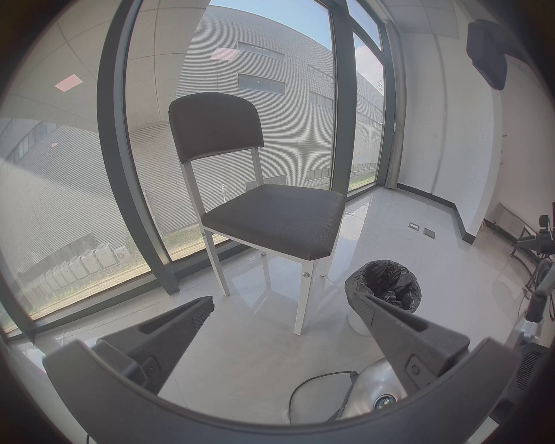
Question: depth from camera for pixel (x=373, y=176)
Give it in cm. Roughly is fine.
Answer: Roughly 213 centimetres.

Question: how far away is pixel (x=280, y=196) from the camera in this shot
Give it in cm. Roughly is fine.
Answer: Roughly 51 centimetres.

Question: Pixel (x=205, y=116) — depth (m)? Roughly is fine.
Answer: Roughly 0.35 metres.

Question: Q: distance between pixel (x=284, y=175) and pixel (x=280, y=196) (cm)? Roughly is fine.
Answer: Roughly 57 centimetres.

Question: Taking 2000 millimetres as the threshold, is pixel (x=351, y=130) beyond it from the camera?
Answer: No.

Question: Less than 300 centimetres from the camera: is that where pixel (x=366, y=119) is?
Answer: Yes.

